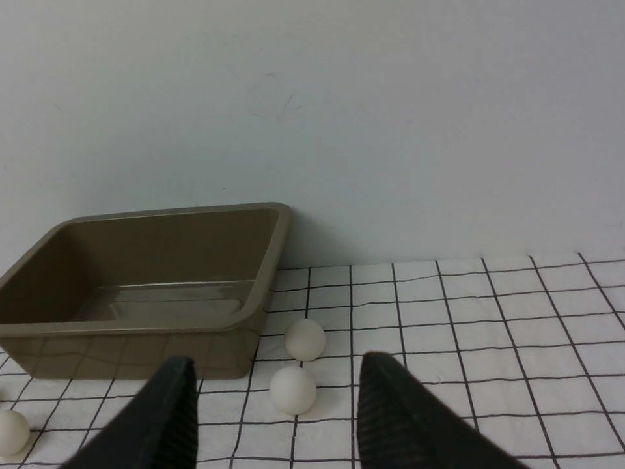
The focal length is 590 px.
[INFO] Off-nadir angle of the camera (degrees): 61°
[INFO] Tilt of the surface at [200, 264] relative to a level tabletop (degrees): 88°
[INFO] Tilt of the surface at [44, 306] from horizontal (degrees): 82°
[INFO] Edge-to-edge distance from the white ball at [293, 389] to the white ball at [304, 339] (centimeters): 4.5 cm
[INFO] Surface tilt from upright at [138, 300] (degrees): 89°
